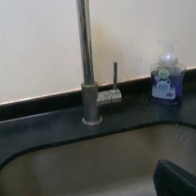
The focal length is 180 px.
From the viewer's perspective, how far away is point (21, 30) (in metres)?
0.41

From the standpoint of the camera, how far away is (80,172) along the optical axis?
0.40m

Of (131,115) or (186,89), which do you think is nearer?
(131,115)

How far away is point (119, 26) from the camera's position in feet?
1.64

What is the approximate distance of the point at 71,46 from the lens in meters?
0.47

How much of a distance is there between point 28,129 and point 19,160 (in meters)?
0.09

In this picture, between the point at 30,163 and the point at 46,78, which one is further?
the point at 46,78

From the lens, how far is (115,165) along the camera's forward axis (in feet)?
1.40

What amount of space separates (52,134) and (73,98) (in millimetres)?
134

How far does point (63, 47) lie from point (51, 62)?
4.7 cm

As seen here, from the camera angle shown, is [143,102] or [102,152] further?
[143,102]

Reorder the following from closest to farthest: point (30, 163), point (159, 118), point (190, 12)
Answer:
1. point (30, 163)
2. point (159, 118)
3. point (190, 12)

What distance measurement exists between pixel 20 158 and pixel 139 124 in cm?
26.8

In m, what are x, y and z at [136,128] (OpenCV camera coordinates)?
(0.083, 0.070, 0.433)

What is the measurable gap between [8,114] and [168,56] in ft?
1.43

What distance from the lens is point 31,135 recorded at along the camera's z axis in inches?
15.93

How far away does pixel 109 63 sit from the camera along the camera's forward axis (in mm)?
524

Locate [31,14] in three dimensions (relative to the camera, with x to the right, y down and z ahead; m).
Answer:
(-0.155, -0.197, 0.413)

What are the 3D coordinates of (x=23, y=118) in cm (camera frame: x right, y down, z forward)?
(-20.0, 5.5, 47.2)

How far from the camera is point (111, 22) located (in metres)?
0.49

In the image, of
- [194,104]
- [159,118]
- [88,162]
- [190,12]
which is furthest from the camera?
[190,12]

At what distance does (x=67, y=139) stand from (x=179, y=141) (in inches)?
9.82

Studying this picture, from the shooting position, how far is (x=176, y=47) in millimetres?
581
